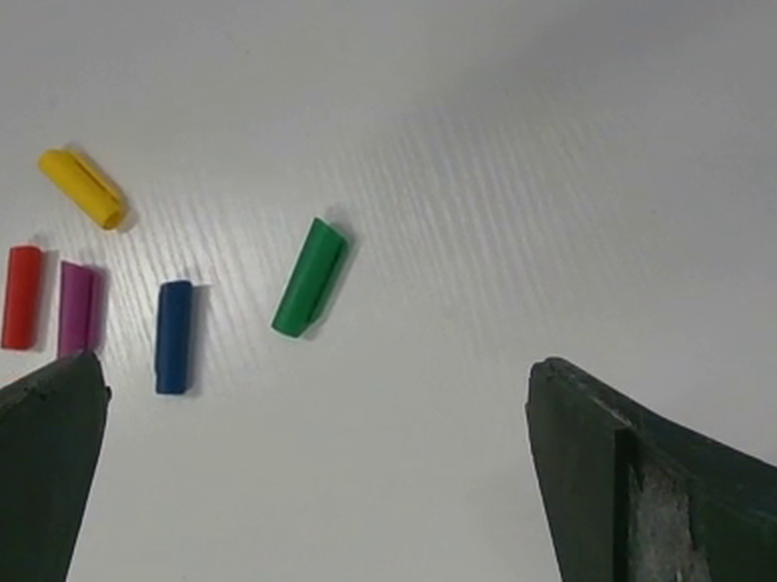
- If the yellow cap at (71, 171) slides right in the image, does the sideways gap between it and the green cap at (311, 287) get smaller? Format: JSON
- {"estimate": "yes"}
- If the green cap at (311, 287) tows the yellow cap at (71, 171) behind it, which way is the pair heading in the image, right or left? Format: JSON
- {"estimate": "right"}
